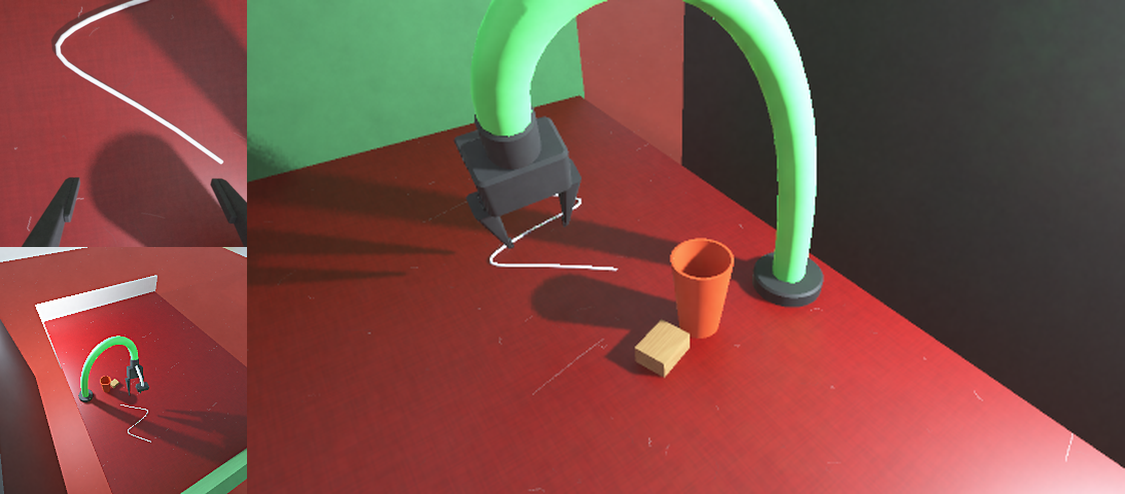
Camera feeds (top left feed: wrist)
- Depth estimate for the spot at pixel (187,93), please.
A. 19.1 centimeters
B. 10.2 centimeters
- A
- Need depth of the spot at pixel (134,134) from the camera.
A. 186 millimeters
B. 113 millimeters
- A
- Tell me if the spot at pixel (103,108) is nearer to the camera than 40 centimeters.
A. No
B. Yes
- B
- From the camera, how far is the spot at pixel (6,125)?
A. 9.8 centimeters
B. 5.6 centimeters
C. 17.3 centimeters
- C
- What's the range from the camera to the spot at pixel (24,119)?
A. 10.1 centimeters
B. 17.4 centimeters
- B
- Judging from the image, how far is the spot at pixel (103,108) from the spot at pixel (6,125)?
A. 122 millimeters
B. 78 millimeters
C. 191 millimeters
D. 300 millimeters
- B
